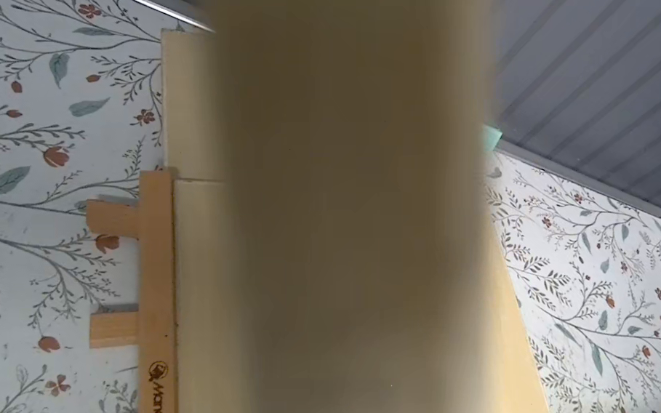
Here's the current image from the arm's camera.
Point 593,342 is farther from the camera than point 21,301 by 0.165m.
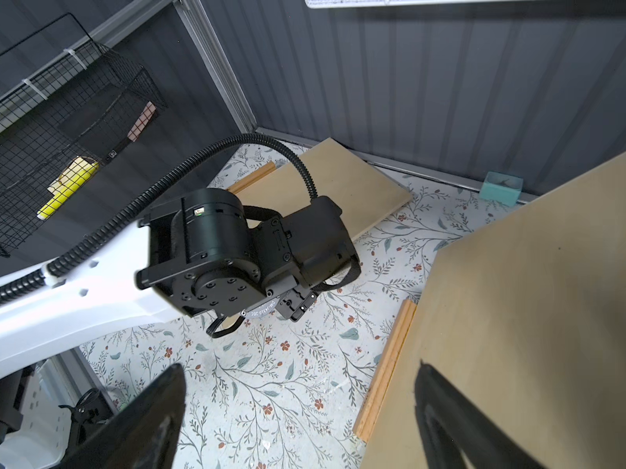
Point 495,165 is farther from the camera than point 547,219 by 0.252m.
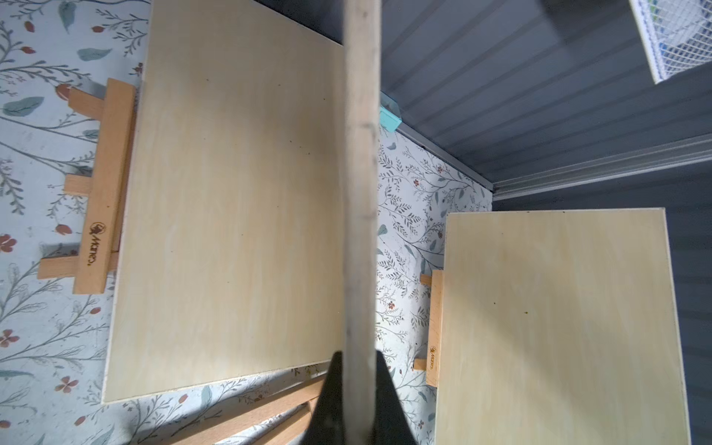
Point 448,53 is farther from the camera than point 513,16 by 0.062m.
